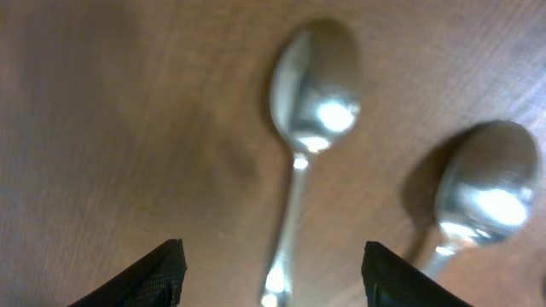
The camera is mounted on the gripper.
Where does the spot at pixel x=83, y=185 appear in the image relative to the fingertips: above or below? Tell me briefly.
In the image, the spot at pixel x=83, y=185 is above the fingertips.
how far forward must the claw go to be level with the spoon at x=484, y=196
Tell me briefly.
46mm along the approach axis.
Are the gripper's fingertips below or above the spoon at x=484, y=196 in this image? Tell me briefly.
The gripper's fingertips appear below the spoon at x=484, y=196 in the image.
